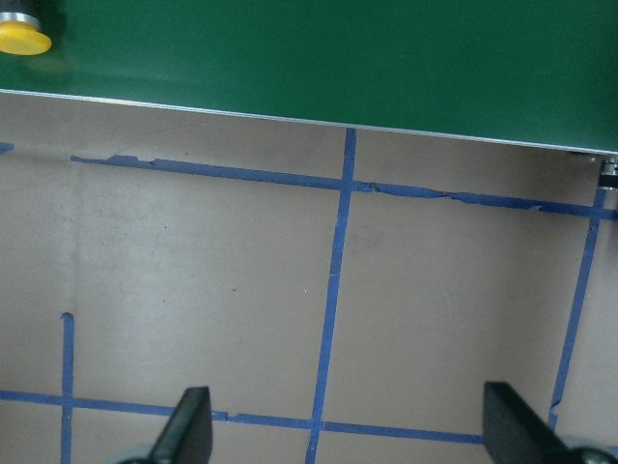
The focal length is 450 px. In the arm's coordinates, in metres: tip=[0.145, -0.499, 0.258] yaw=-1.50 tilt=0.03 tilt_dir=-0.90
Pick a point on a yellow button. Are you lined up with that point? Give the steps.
Yellow button: at (20, 38)
Where the gripper would land: (318, 270)
Gap right in the picture ≈ -0.200 m
Gap up in the picture ≈ 0.182 m
Picture right, in the arm's axes = (cos(yaw), sin(yaw)) = (cos(-1.50), sin(-1.50)) = (0.071, -0.997)
Picture up, in the arm's axes = (-sin(yaw), cos(yaw)) = (0.997, 0.071)
Move = gap right × picture right + gap up × picture up = -0.200 × (0.071, -0.997) + 0.182 × (0.997, 0.071) = (0.167, 0.212) m
New position = tip + move = (0.145, -0.499) + (0.167, 0.212) = (0.312, -0.287) m
Length of the move = √(0.167² + 0.212²) = 0.270 m
Lined up (within 0.02 m)? 0.270 ≥ 0.02, so no
